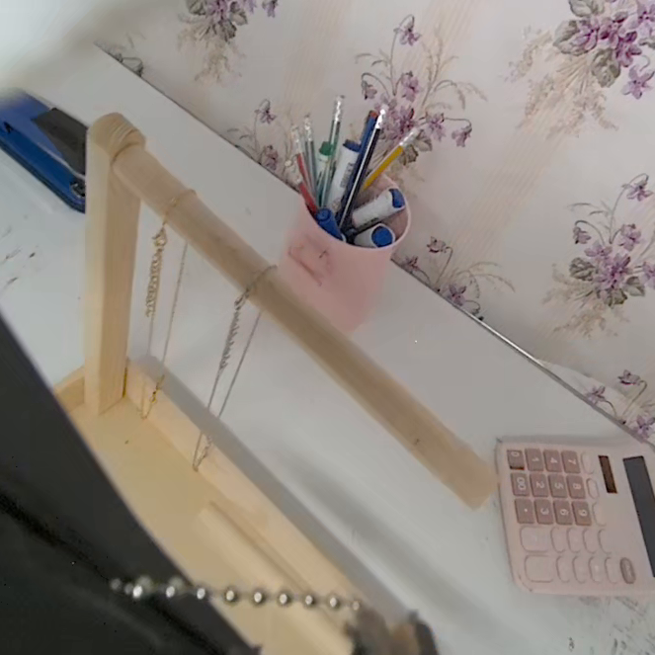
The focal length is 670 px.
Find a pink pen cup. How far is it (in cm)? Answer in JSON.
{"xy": [334, 274], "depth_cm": 53.3}
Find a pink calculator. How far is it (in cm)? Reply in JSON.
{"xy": [591, 529], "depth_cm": 55.4}
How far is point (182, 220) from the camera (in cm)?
30.3
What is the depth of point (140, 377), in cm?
48.1
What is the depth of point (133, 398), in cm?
49.1
